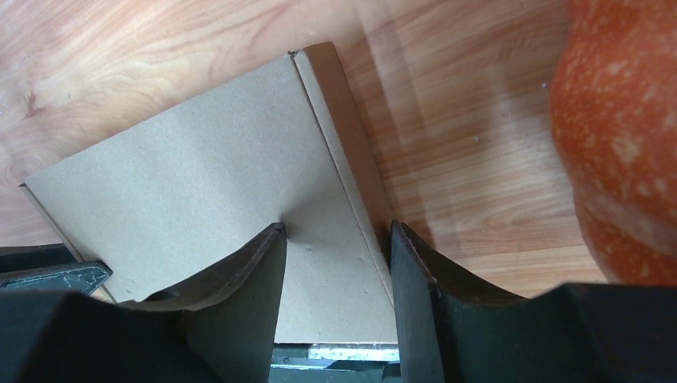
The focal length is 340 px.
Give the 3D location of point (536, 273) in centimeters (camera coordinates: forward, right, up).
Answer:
(15.3, 9.1, -3.8)

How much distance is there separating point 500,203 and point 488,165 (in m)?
0.018

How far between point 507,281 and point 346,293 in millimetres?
76

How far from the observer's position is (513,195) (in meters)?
0.141

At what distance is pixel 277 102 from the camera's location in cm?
12.1

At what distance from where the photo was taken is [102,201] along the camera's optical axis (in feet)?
0.599

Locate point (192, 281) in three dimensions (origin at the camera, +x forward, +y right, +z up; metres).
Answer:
(0.085, -0.035, -0.023)

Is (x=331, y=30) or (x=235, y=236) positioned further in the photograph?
(x=235, y=236)

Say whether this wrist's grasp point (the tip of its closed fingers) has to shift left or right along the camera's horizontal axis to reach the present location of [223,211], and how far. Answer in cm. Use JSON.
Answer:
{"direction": "left", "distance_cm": 4.4}

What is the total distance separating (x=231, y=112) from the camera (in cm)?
12.9

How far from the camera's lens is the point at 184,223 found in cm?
16.8

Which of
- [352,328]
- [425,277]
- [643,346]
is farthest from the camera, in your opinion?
[352,328]

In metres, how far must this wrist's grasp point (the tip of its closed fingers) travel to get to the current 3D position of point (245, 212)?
0.034

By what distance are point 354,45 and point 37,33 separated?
0.177 metres

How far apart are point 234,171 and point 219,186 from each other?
0.040 feet

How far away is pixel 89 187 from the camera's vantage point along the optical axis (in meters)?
0.181

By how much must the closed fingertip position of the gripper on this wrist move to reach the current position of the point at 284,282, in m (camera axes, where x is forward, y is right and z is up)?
(0.011, -0.018, -0.026)

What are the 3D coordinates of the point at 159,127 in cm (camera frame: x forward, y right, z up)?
(14.6, -7.5, 2.7)

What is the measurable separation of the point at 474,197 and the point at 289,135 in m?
0.083

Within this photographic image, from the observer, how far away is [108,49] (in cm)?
17.3

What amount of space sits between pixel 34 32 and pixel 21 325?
0.224 m

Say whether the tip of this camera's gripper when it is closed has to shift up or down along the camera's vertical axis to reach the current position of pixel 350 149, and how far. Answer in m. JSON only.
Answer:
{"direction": "up", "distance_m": 0.033}

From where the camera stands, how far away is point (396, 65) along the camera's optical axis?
13.3 cm

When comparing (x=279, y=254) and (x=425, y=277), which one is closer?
(x=425, y=277)

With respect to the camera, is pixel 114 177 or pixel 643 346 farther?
pixel 114 177

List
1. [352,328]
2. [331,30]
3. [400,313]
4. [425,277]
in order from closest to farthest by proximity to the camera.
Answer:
[425,277] → [400,313] → [331,30] → [352,328]

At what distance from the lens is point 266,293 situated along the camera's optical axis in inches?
4.31
